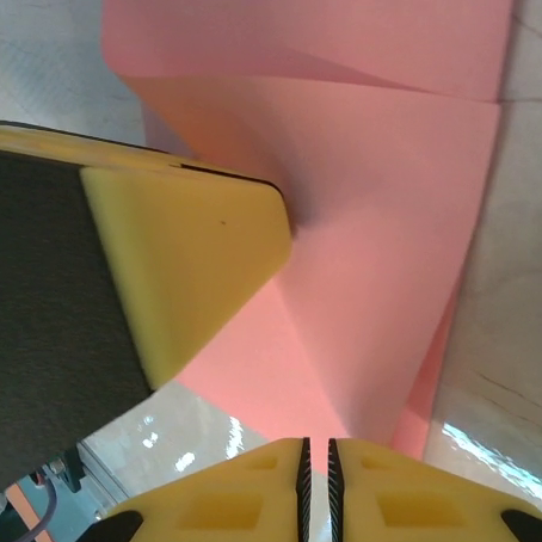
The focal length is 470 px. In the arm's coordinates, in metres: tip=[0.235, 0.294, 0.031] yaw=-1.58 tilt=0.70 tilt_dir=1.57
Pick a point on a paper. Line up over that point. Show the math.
Paper: at (380, 166)
Going straight down, the gripper lands at: (381, 402)
Gap right in the image ≈ -0.003 m
Gap up in the image ≈ 0.054 m
Image right, in the arm's axes = (cos(yaw), sin(yaw)) = (cos(-1.58), sin(-1.58)) = (-0.009, -1.000)
Image up, in the arm's axes = (-sin(yaw), cos(yaw)) = (1.000, -0.009)
Move = gap right * image right + gap up * image up = -0.003 * (-0.009, -1.000) + 0.054 * (1.000, -0.009) = (0.054, 0.003) m
Target = tip + move = (0.235, 0.294) + (0.054, 0.003) = (0.289, 0.297) m
Length of the move = sqrt(0.054^2 + 0.003^2) = 0.054 m
Lined up before moving (within 0.02 m)? 0.054 >= 0.02, so no
